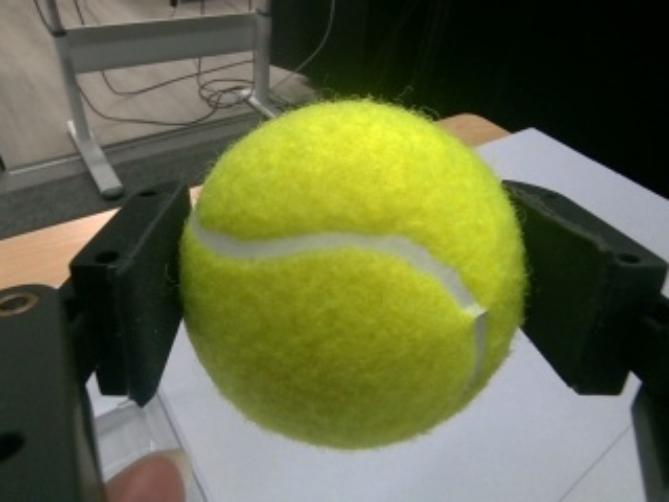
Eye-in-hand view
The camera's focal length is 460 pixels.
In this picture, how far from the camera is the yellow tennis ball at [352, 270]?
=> 7.5 cm.
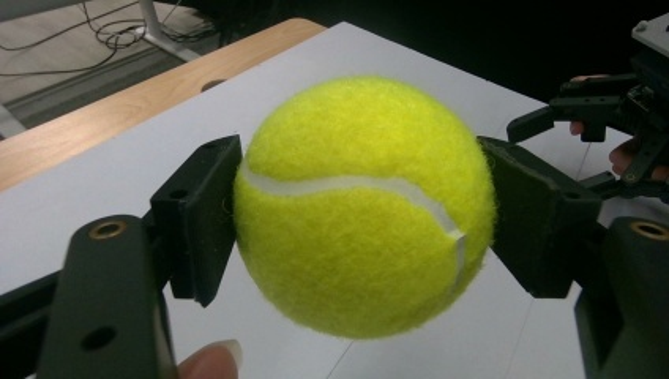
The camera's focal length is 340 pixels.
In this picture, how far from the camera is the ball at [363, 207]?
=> 7.3 cm.
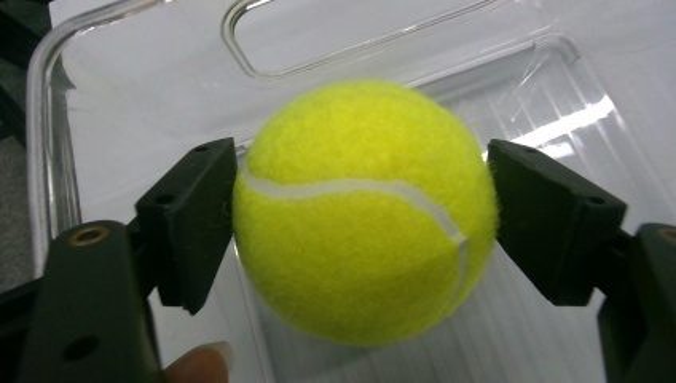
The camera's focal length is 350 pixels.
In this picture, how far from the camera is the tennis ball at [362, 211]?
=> 7.5 cm.
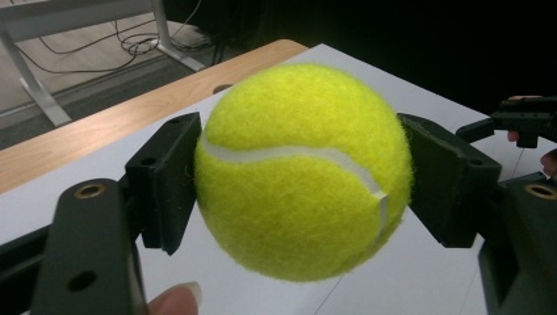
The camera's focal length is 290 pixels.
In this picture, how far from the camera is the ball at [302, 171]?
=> 7.4 cm.
